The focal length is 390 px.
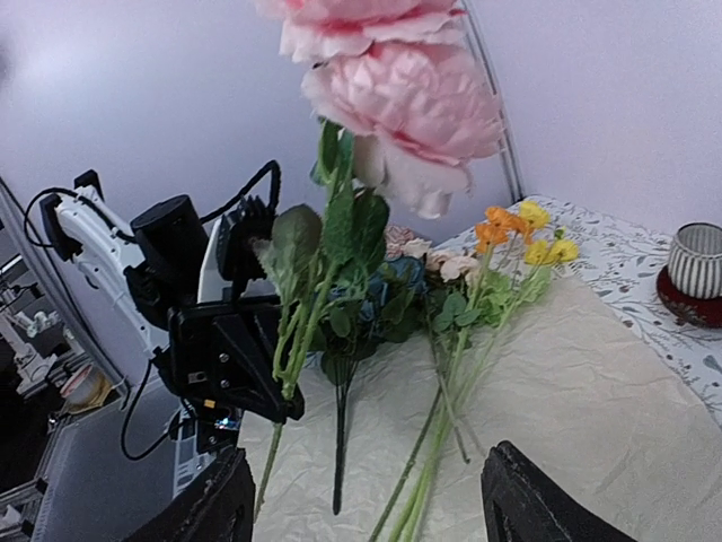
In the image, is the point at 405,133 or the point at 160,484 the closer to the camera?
the point at 405,133

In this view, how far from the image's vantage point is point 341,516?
1.137 feet

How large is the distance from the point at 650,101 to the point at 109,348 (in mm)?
1103

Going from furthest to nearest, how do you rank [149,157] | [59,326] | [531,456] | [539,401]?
[59,326]
[149,157]
[539,401]
[531,456]

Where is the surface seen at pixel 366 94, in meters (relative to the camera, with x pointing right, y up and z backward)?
(0.001, 0.050, -0.103)

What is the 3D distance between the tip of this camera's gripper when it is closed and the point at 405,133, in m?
0.096

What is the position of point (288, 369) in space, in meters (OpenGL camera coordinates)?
(-0.040, -0.054, -0.199)

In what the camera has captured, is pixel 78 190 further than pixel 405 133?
Yes

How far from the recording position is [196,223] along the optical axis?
30.6cm

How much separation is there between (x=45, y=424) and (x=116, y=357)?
0.810m

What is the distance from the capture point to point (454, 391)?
0.443 meters

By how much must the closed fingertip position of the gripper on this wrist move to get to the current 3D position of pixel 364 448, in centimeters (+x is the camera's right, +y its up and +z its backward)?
(0.1, -15.6, -32.1)

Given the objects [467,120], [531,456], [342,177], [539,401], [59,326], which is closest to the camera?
[467,120]

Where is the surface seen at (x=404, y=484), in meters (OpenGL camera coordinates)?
(0.044, -0.227, -0.361)

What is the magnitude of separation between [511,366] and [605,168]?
42.6cm

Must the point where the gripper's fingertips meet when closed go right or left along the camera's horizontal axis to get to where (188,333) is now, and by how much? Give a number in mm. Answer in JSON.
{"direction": "left", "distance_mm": 120}

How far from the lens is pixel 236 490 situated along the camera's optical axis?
78 millimetres

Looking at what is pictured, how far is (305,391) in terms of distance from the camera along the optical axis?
1.797ft

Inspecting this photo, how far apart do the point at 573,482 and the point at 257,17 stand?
0.825m

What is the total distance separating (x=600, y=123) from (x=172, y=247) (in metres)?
0.671

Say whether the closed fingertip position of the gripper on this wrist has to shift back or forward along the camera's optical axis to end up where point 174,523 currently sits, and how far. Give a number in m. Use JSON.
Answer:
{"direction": "back", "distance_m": 0.037}

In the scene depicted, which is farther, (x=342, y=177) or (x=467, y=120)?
(x=342, y=177)

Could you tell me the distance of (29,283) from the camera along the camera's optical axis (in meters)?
0.689

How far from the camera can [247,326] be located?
24.9 cm

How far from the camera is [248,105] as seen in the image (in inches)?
25.35

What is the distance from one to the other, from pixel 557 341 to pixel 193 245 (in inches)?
17.01

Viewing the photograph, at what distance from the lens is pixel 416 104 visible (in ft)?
0.341
